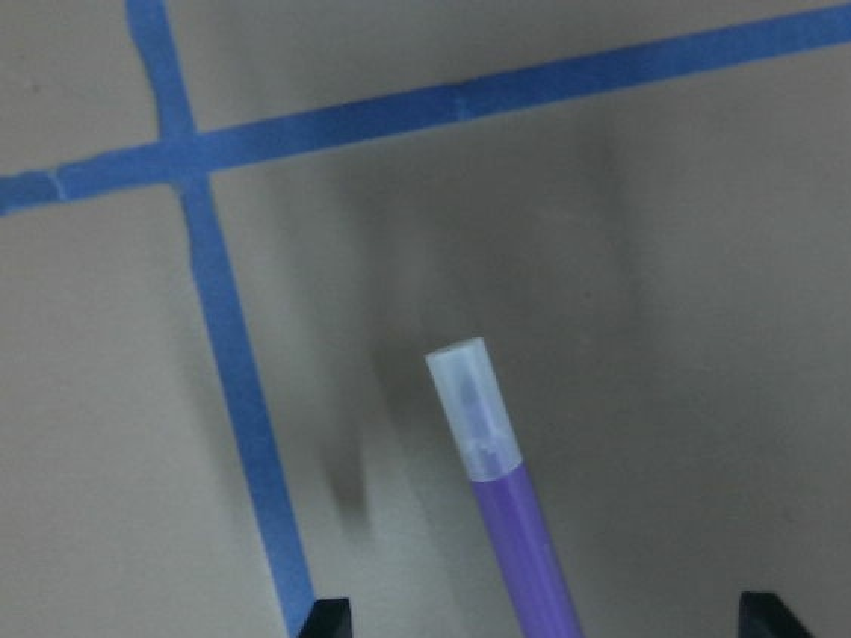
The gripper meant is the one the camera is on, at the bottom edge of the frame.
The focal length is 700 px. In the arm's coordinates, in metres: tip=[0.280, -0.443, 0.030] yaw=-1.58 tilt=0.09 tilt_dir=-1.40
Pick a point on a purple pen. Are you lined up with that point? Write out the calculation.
Purple pen: at (461, 371)
Where the gripper would land: (523, 563)
Error right in the image ≈ -0.016 m
Error up in the image ≈ 0.054 m
Image right, in the arm's axes = (cos(yaw), sin(yaw)) = (cos(-1.58), sin(-1.58)) = (-0.009, -1.000)
Image up, in the arm's axes = (-sin(yaw), cos(yaw)) = (1.000, -0.009)
Move = error right × image right + error up × image up = -0.016 × (-0.009, -1.000) + 0.054 × (1.000, -0.009) = (0.054, 0.016) m
Target = tip + move = (0.280, -0.443) + (0.054, 0.016) = (0.334, -0.427) m
Distance to move = √(0.054² + 0.016²) = 0.056 m
Lined up (within 0.02 m)? 0.056 ≥ 0.02, so no
